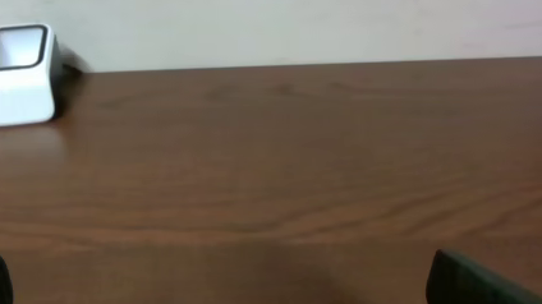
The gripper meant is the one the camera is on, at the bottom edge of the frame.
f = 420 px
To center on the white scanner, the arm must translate left.
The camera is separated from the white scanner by 46.8 cm.
